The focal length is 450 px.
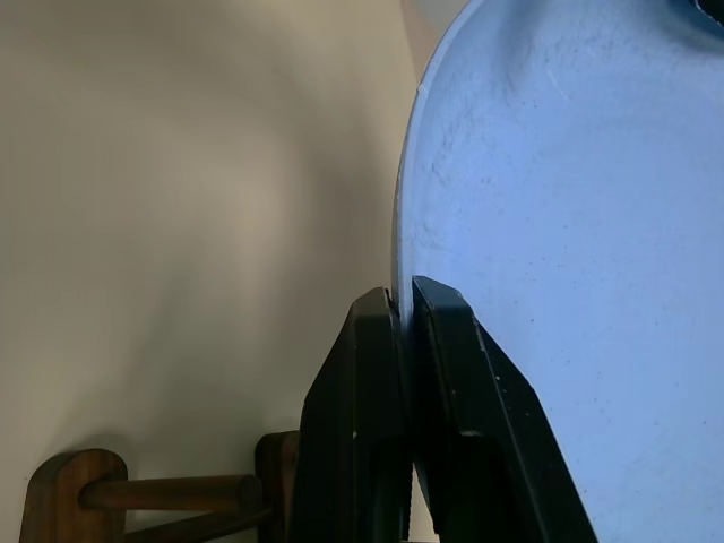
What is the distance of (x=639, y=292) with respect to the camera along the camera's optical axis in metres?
0.130

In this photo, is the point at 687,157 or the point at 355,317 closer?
the point at 355,317

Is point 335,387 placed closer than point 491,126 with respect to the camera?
Yes

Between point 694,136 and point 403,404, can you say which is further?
point 694,136

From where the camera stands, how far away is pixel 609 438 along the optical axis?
12.1 centimetres

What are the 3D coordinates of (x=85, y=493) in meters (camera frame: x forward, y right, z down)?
(0.137, -0.084, 0.068)

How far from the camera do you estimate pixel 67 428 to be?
6.06 inches

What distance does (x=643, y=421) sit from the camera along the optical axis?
12.5 cm

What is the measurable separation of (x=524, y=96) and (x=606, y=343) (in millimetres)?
72

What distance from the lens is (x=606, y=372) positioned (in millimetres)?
124

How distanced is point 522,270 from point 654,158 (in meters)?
0.065

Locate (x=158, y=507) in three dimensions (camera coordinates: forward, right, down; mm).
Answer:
(122, -55, 65)

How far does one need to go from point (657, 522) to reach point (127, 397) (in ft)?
0.585

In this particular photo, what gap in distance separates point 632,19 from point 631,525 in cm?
14.3

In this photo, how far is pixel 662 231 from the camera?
0.137m

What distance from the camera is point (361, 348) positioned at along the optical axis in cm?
6.9

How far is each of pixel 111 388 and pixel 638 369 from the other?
0.587 feet

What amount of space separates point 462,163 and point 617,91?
0.064 metres

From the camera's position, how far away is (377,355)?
6.8cm

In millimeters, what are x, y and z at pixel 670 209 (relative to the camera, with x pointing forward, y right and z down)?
(139, 98, -20)

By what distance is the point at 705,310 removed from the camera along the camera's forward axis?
137mm
